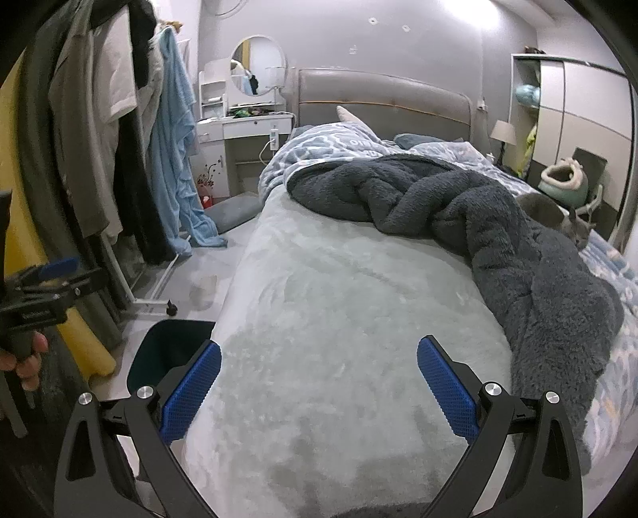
If you stretched a string from the dark grey fleece blanket @ 478,223 straight to the white dressing table @ 247,124, how long would it be? Use inches. No need to be exact.
64 in
Can you tell me whether pixel 156,288 or pixel 131,140 is closer to the camera?
Pixel 131,140
The white dressing table @ 247,124 is it farther from camera than pixel 178,179?
Yep
